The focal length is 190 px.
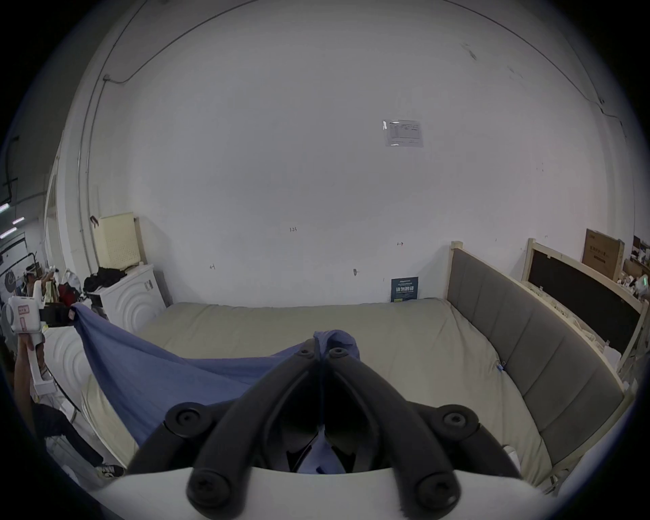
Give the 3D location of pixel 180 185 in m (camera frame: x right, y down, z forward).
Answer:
(-1.062, -0.546, 1.078)

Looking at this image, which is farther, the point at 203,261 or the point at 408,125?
the point at 203,261

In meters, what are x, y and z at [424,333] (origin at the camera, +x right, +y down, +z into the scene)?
(0.457, 0.339, 0.765)

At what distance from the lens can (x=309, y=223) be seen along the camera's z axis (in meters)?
1.085

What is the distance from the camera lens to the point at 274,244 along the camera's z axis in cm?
114.2

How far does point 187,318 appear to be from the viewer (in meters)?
1.042

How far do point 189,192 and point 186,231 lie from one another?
28.9 cm

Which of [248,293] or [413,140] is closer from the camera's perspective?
[413,140]

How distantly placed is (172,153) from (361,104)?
4.512ft

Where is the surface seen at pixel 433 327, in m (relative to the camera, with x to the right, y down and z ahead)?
(0.520, 0.322, 0.793)

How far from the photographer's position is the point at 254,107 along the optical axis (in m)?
0.885

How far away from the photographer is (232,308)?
118.6 centimetres

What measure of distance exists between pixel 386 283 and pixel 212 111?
165.5 cm

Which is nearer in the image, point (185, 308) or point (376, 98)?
point (376, 98)

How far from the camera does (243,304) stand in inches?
50.93

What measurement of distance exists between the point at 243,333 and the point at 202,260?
0.685 metres

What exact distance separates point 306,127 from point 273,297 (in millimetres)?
1081

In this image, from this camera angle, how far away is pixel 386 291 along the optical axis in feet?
3.816

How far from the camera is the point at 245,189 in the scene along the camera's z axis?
1.056 metres

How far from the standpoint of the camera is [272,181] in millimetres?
1029

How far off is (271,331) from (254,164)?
3.144 feet
